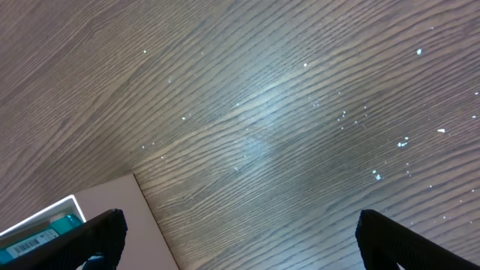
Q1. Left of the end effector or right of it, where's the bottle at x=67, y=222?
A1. Left.

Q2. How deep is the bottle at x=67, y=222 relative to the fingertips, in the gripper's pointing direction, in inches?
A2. 8.0in.

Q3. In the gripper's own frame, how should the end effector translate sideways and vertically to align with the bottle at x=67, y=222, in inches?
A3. 10.2in to the left and 8.0in down.

